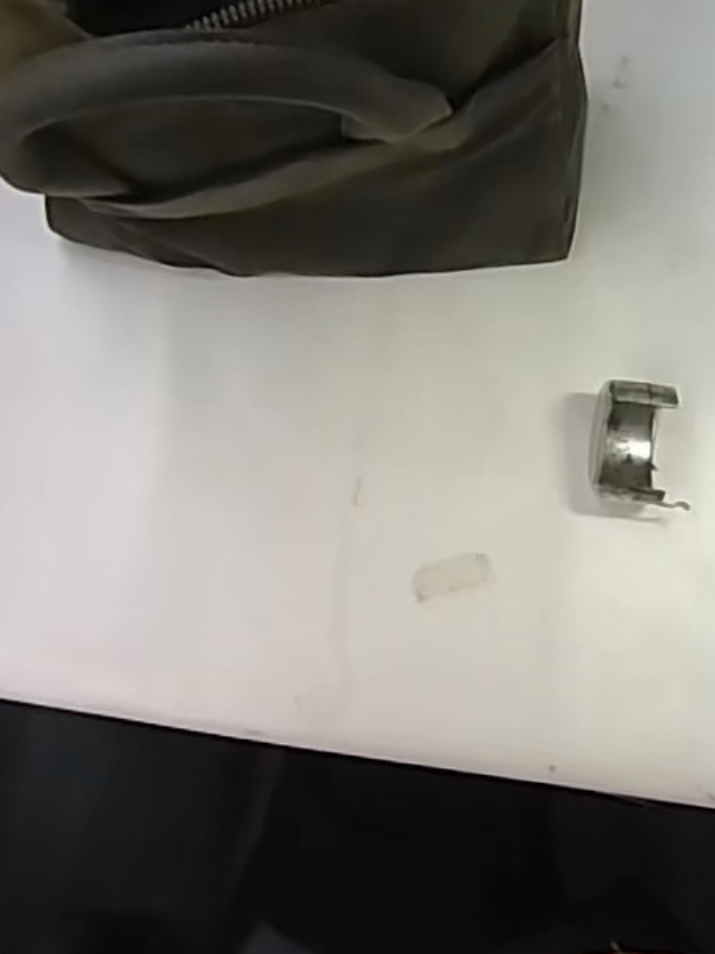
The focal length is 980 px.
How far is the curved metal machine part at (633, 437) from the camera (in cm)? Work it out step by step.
Opposite edges: (641, 381), (641, 507)
Actual size ≈ 5.0 cm
Apparent size = 507 - 381 = 126 px
Distance = focal length · actual size / apparent size = 980 · 5.0 / 126 = 38.9 cm
